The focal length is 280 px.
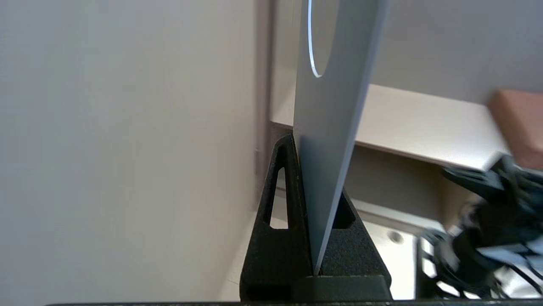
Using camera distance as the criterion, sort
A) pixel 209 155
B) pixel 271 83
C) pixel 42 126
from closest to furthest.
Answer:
pixel 42 126 → pixel 209 155 → pixel 271 83

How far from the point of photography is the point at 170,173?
0.513m

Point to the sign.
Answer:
(335,106)

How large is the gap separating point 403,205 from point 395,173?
0.191 m

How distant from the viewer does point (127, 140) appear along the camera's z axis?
39.0 centimetres

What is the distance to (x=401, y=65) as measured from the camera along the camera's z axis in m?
1.216

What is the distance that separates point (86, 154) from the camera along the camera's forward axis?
0.329 metres

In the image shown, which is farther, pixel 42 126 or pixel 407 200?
pixel 407 200

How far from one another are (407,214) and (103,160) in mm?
1176

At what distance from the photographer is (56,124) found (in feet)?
0.940

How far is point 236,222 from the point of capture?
3.257 feet

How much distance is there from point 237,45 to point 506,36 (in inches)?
41.28

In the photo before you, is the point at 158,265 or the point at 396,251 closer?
the point at 158,265

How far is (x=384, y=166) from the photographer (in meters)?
1.368

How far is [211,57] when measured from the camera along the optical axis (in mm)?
567

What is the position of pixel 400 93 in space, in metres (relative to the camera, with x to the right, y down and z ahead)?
(0.595, -0.282, 1.245)

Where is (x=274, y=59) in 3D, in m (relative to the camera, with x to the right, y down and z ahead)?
(0.017, -0.307, 0.880)

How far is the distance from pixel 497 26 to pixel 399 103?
0.420 m
